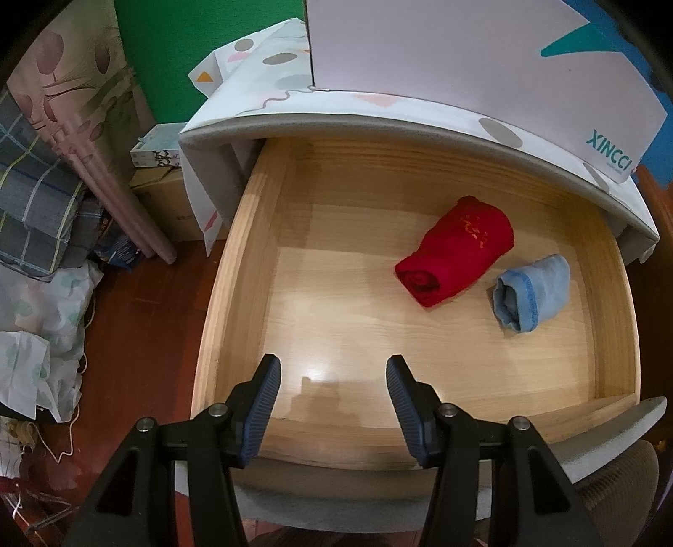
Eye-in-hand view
### Depth to the spot at pixel column 509, row 133, please.
[A] 19.5 cm [B] 11.5 cm
[B]

### The spot at pixel column 412, row 353: more than 40 cm from the lens or not?
[A] Yes [B] No
[B]

### From this vantage point, how far off is the spot at pixel column 548, row 229?
[A] 25.0 cm [B] 13.2 cm
[A]

